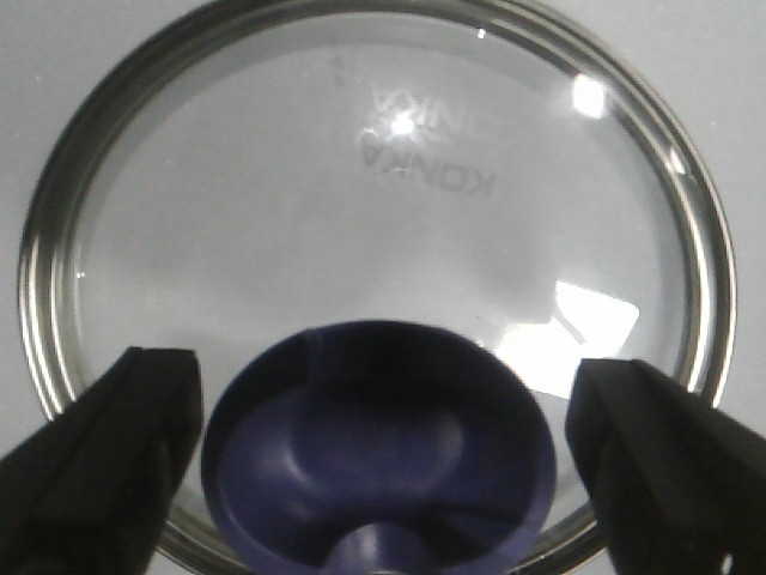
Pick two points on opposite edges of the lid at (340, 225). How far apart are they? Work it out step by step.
True size ≈ 17.6 cm
Opposite edges: (65, 133), (728, 355)
Size in the image = √((728 - 65)² + (355 - 133)²) = 699 px
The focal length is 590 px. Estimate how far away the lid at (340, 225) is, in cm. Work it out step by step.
Depth = focal length · true size / size in the image = 590 · 17.6 / 699 = 14.9 cm
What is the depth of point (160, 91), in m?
0.141
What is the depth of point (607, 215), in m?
0.150
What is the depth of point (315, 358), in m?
0.096
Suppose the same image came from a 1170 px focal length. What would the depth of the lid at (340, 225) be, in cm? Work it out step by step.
Depth = focal length · true size / size in the image = 1170 · 17.6 / 699 = 29.5 cm
